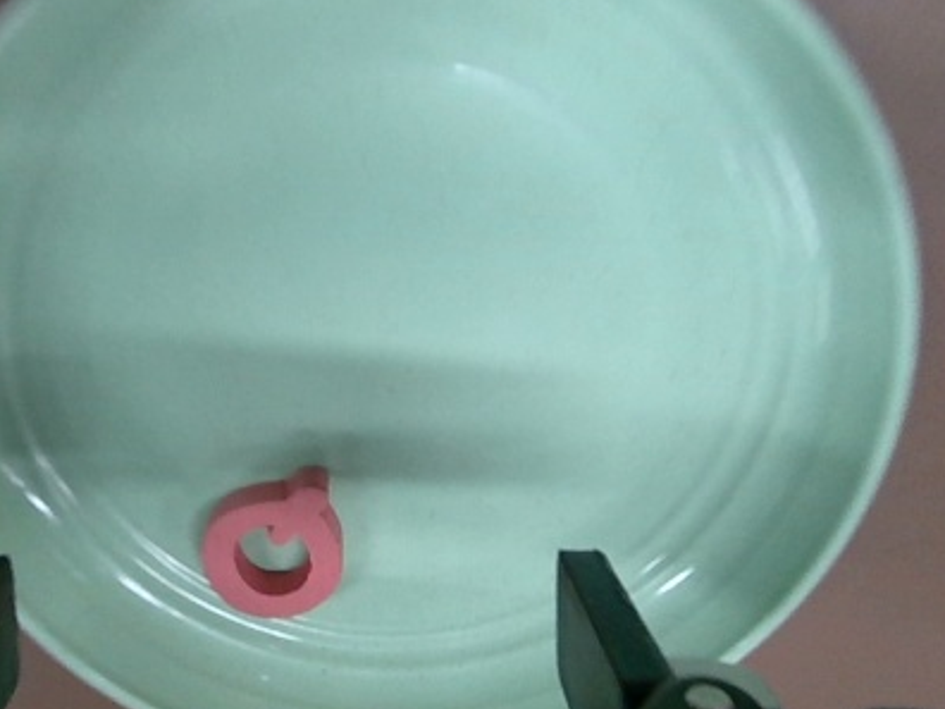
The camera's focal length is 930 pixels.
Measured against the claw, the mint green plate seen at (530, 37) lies right.
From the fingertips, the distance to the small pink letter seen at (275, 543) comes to 4 centimeters.
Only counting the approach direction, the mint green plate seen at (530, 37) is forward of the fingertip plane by 3 centimeters.
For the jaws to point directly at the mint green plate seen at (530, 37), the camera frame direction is up.
